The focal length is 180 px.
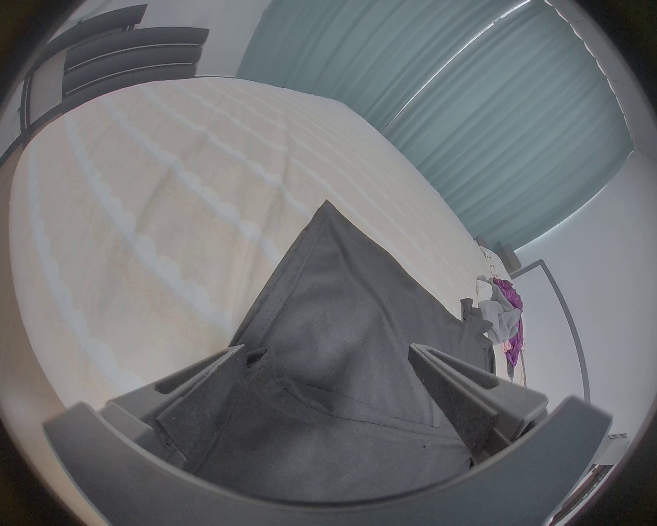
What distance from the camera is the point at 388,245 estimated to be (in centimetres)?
28.2

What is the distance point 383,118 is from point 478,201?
107.5cm

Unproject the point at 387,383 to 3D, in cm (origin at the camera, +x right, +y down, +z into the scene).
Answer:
(6.1, 12.4, 15.6)

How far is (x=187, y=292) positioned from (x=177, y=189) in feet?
0.341

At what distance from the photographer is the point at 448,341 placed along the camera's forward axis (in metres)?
0.252

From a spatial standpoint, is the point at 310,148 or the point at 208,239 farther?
the point at 310,148

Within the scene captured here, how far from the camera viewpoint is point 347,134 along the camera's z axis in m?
0.502

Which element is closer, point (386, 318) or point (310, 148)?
point (386, 318)

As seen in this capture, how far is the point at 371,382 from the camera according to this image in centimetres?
14.7

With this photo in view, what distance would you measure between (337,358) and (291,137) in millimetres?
359

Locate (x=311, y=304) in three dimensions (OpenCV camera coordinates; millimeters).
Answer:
(-14, 37, 155)

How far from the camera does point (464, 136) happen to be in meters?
0.959

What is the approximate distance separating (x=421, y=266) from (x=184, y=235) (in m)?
0.361

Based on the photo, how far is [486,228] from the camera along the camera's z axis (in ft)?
4.420

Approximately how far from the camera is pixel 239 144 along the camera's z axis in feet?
0.675

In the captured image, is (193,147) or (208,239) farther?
(193,147)

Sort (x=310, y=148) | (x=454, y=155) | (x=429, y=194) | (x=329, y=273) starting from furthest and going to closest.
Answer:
(x=454, y=155), (x=429, y=194), (x=310, y=148), (x=329, y=273)

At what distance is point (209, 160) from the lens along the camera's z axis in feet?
0.547

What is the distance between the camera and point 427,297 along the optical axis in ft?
0.878

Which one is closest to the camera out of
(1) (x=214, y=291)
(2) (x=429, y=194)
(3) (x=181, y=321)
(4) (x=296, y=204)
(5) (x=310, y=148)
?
(3) (x=181, y=321)

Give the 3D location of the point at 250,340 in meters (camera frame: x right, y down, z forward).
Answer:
(-0.055, 0.056, 0.116)

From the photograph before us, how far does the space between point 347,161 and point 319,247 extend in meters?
0.281

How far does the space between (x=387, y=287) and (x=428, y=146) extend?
1510mm
